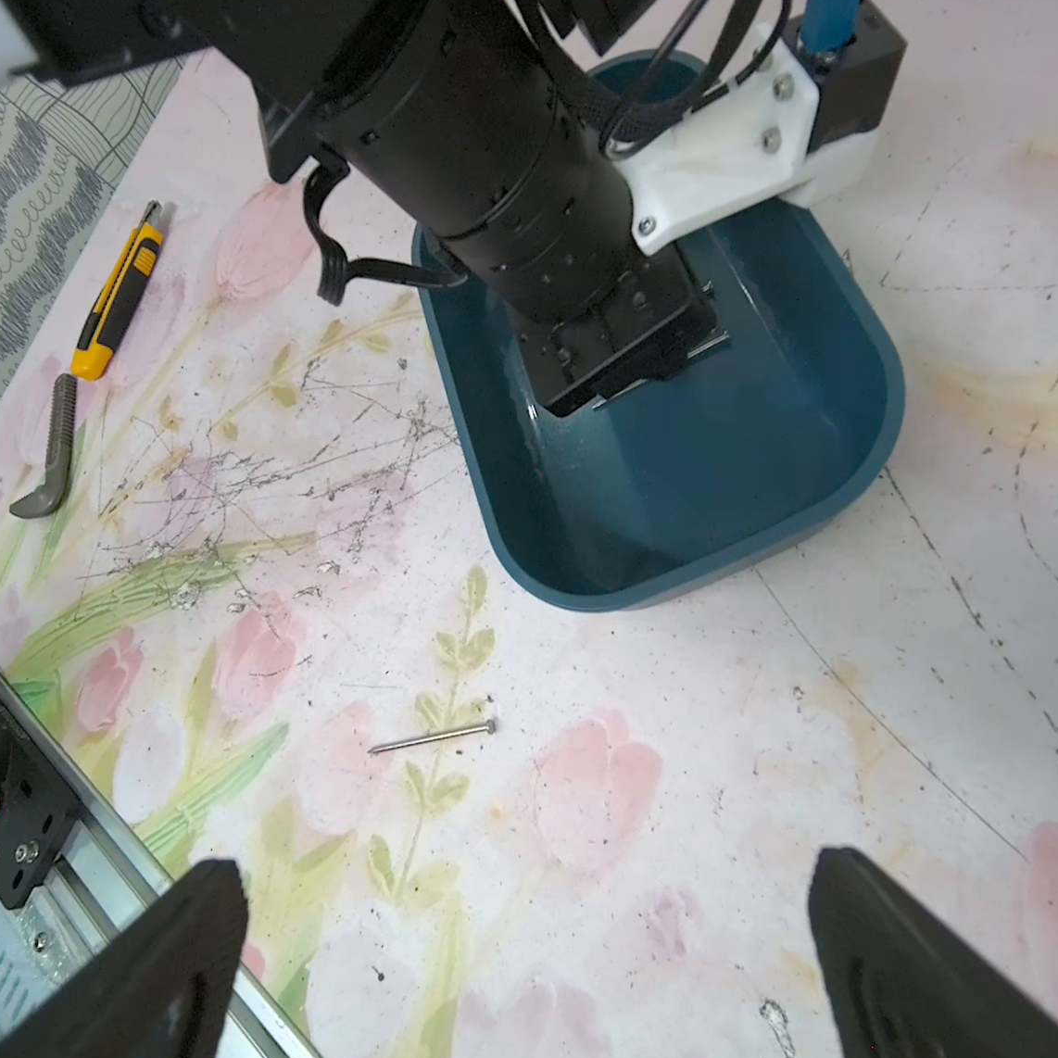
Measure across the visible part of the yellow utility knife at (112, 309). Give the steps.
Actual size ≈ 14.9 cm
Edge pixels: (81, 378), (157, 215)
Size in the image = √((157 − 81)² + (378 − 215)²) = 180 px
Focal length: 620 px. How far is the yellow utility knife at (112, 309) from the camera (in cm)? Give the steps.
Distance from the camera = focal length × actual size ÷ size in the image = 620 × 14.9 ÷ 180 = 51.3 cm
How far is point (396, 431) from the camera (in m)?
0.385
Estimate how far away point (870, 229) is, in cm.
30.2
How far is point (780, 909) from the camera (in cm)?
24.3
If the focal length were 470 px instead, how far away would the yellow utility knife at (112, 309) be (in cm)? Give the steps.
Distance from the camera = focal length × actual size ÷ size in the image = 470 × 14.9 ÷ 180 = 38.9 cm
